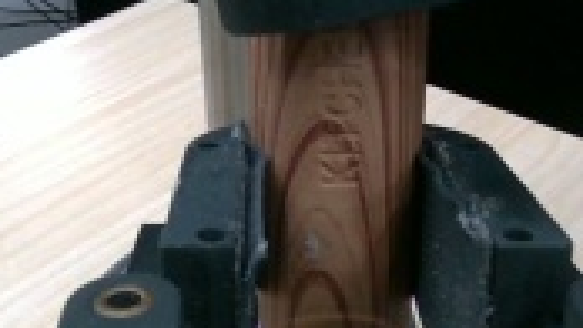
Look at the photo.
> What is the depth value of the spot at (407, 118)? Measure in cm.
9.2 cm.
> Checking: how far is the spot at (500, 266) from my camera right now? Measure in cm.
7.4 cm.
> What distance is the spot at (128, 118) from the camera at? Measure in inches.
18.4 in.
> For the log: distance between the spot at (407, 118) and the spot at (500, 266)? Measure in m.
0.025 m.
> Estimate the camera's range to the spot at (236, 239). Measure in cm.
7.6 cm.
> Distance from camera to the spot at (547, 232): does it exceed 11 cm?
No.
